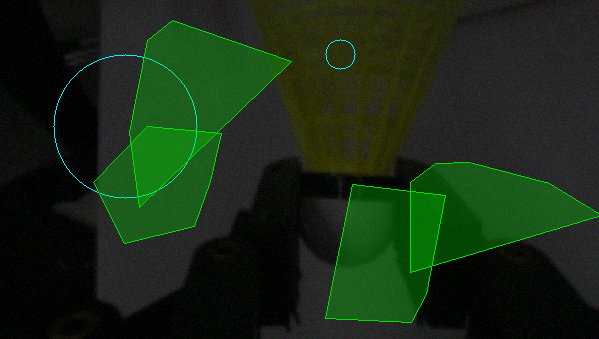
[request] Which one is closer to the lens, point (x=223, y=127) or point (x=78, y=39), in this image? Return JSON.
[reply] {"answer": "point (x=223, y=127)"}
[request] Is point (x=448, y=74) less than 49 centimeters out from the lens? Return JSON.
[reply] {"answer": true}
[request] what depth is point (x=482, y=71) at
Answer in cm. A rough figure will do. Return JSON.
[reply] {"answer_cm": 24}
